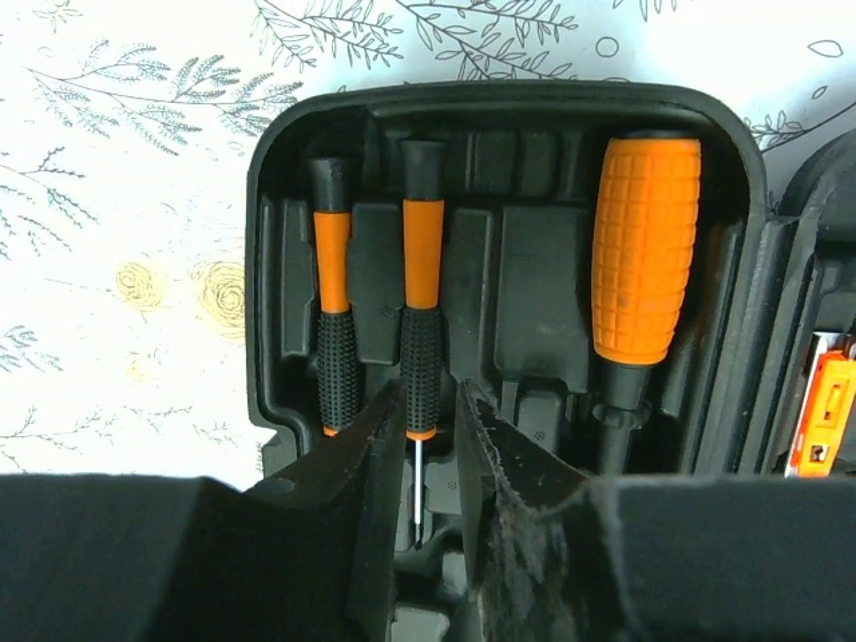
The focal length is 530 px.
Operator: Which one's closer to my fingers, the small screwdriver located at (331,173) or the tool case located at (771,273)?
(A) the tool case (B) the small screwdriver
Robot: (B) the small screwdriver
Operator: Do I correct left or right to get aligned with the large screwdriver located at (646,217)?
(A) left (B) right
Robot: (B) right
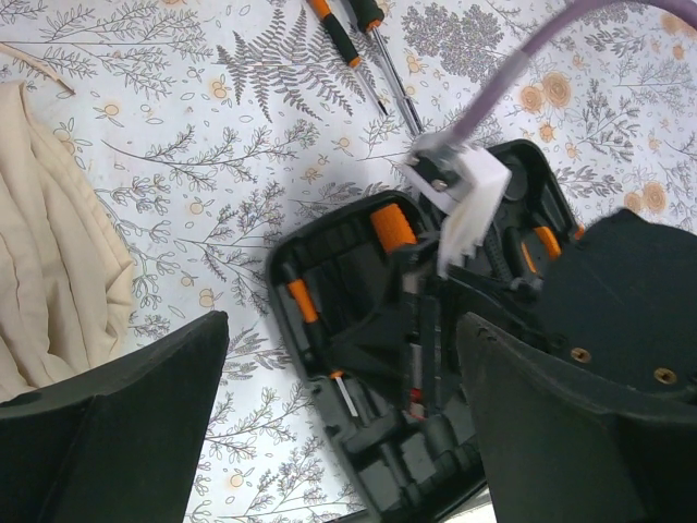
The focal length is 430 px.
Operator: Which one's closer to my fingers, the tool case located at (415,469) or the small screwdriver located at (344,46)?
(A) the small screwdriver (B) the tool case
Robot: (B) the tool case
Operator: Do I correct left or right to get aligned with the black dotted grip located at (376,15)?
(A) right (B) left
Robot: (A) right
